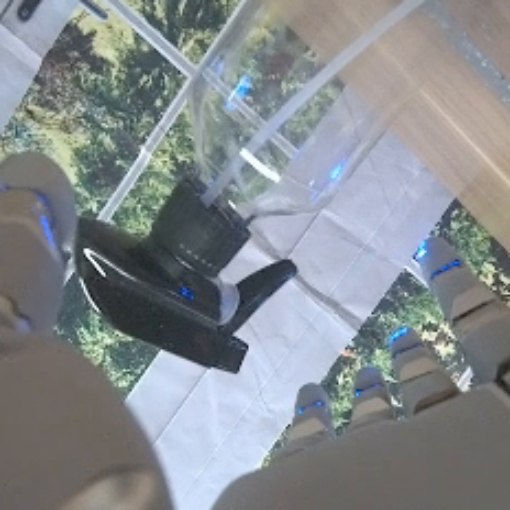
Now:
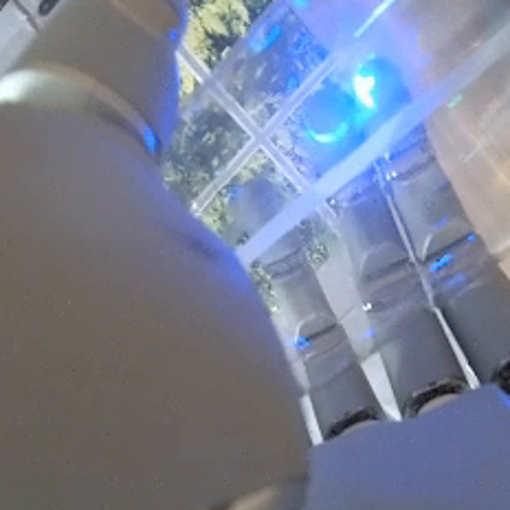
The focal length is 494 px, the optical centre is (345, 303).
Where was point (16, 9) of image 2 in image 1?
out of view
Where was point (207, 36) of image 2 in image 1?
out of view
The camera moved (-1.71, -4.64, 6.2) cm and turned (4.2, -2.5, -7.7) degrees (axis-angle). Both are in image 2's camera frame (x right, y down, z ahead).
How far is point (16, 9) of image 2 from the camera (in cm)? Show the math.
Same point in image 1: out of view, so can't triangulate
Depth by eye ≈ 42.0 cm
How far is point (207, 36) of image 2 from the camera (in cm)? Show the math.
Same point in image 1: out of view, so can't triangulate
Depth by eye ≈ 41.9 cm
